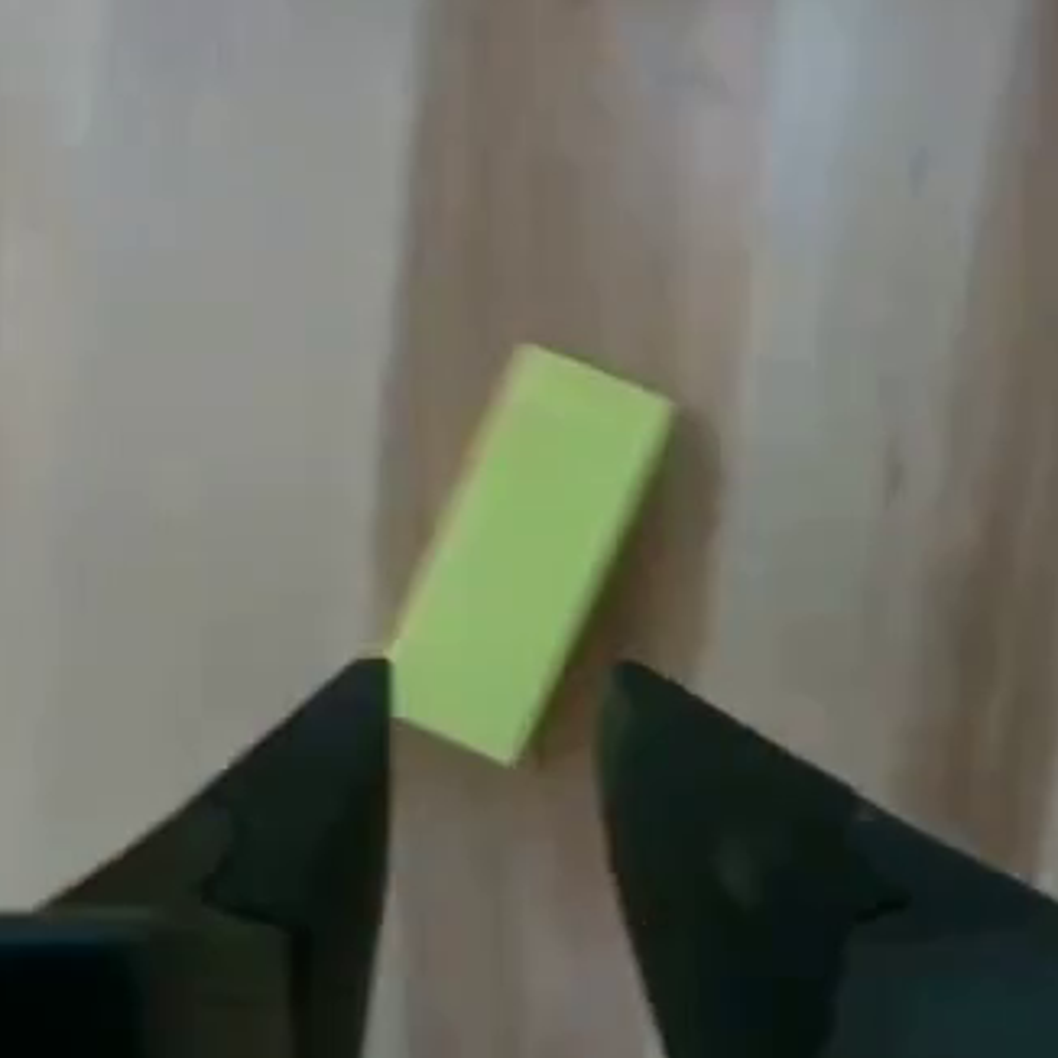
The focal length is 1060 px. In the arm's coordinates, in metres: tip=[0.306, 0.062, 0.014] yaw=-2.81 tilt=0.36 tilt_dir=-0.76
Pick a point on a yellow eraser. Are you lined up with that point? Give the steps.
Yellow eraser: pixel (543, 507)
Spot straight below the gripper: (524, 686)
Offset right in the picture ≈ 0.002 m
Offset up in the picture ≈ 0.021 m
Picture right, in the arm's axes = (cos(yaw), sin(yaw)) = (cos(-2.81), sin(-2.81)) = (-0.946, -0.326)
Picture up, in the arm's axes = (-sin(yaw), cos(yaw)) = (0.326, -0.946)
Move = offset right · picture right + offset up · picture up = 0.002 · (-0.946, -0.326) + 0.021 · (0.326, -0.946) = (0.005, -0.021) m
Target = tip + move = (0.306, 0.062) + (0.005, -0.021) = (0.311, 0.041) m
Length of the move = √(0.005² + (-0.021)²) = 0.022 m
Lined up (within 0.02 m)? 0.022 ≥ 0.02, so no
